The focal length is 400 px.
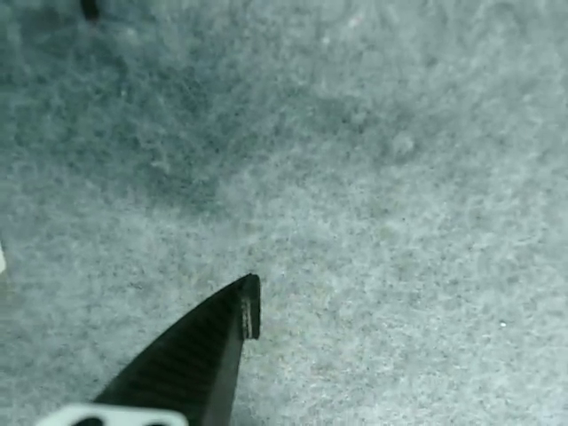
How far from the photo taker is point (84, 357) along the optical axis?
164mm

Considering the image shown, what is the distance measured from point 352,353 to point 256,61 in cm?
11.6

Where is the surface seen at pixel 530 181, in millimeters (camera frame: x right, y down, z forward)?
(80, -11, 137)

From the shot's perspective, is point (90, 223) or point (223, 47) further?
point (90, 223)

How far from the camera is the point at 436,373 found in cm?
16.6

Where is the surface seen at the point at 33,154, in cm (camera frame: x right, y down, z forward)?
(-8.7, -2.0, 13.4)

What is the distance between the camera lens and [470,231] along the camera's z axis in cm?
14.4

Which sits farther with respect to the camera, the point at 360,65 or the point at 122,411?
the point at 360,65

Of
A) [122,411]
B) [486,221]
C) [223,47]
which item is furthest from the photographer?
[486,221]

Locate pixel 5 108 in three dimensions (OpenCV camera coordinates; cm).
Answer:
(-9.3, -3.4, 12.9)

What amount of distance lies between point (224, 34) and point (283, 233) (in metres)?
0.068

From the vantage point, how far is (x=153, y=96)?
12.7cm

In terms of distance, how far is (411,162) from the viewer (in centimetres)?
13.4

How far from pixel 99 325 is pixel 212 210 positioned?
68 mm

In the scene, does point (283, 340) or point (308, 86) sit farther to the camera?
point (283, 340)

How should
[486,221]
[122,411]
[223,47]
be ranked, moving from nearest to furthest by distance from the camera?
[122,411], [223,47], [486,221]

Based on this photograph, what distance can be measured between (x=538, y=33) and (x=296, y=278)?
0.111 metres

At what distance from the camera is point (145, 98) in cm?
12.7

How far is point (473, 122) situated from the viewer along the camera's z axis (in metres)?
0.130

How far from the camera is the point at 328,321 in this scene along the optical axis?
0.157 m

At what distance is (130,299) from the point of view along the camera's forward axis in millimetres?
154

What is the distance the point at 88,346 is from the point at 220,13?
0.135 meters

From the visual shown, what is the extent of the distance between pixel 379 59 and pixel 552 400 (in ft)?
0.530
